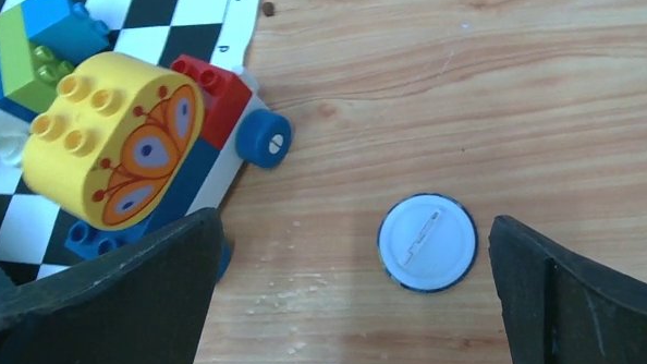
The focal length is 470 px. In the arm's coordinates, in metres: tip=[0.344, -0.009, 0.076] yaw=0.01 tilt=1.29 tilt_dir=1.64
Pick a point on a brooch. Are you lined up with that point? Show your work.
Brooch: pixel (426, 243)
Going straight down, the gripper lands at: (391, 258)
Offset right in the picture ≈ 0.016 m
Offset up in the picture ≈ 0.006 m
Picture right, in the arm's axes = (cos(yaw), sin(yaw)) = (cos(0.01), sin(0.01)) = (1.000, 0.010)
Picture up, in the arm's axes = (-sin(yaw), cos(yaw)) = (-0.010, 1.000)
Move = offset right * picture right + offset up * picture up = 0.016 * (1.000, 0.010) + 0.006 * (-0.010, 1.000) = (0.016, 0.006) m
Target = tip + move = (0.344, -0.009) + (0.016, 0.006) = (0.360, -0.003) m
Distance to move = sqrt(0.016^2 + 0.006^2) = 0.017 m
Lined up (within 0.02 m)? 0.017 < 0.02, so yes
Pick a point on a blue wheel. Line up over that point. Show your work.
Blue wheel: pixel (266, 137)
Going straight down, the gripper lands at: (391, 258)
Offset right in the picture ≈ -0.052 m
Offset up in the picture ≈ 0.055 m
Picture right, in the arm's axes = (cos(yaw), sin(yaw)) = (cos(0.01), sin(0.01)) = (1.000, 0.010)
Picture up, in the arm's axes = (-sin(yaw), cos(yaw)) = (-0.010, 1.000)
Move = offset right * picture right + offset up * picture up = -0.052 * (1.000, 0.010) + 0.055 * (-0.010, 1.000) = (-0.053, 0.054) m
Target = tip + move = (0.344, -0.009) + (-0.053, 0.054) = (0.291, 0.045) m
Distance to move = sqrt((-0.053)^2 + 0.054^2) = 0.076 m
Already lined up (within 0.02 m)? 0.076 >= 0.02, so no
